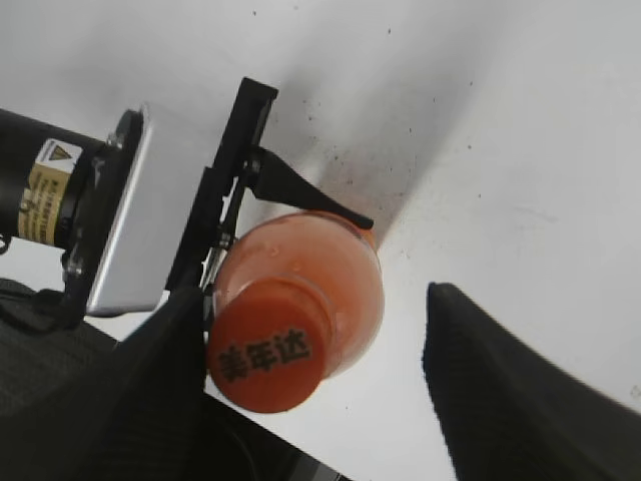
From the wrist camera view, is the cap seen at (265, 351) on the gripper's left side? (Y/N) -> Y
